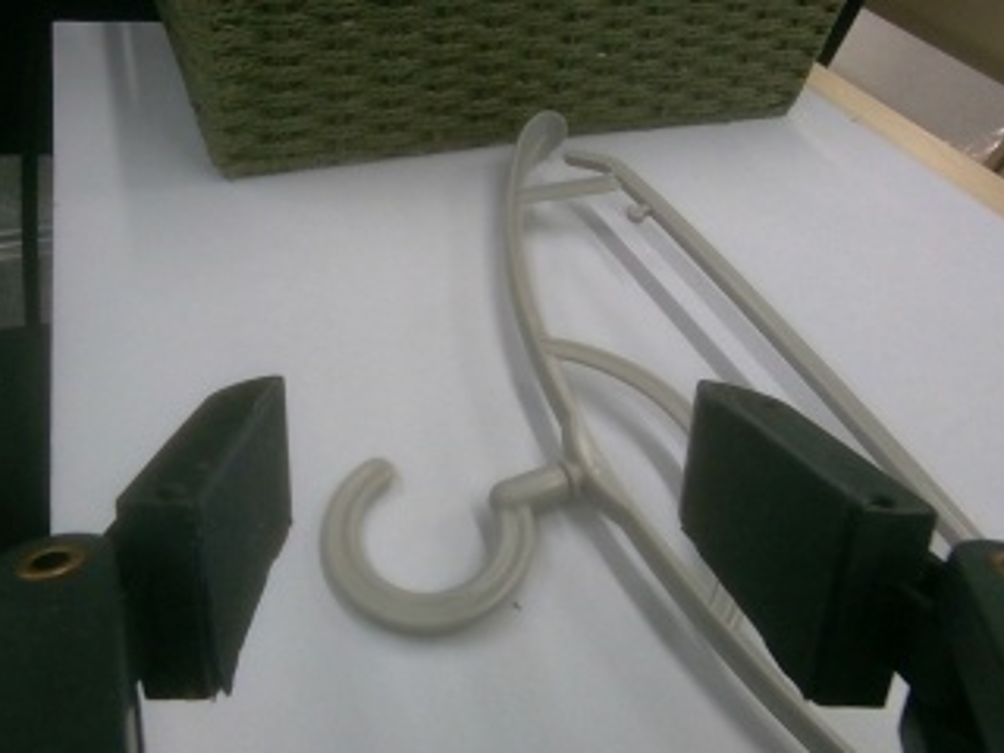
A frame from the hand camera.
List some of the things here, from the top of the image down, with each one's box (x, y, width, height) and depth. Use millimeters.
1. green woven basket: [157, 0, 684, 176], 314 mm
2. gray plastic hanger: [320, 113, 656, 637], 220 mm

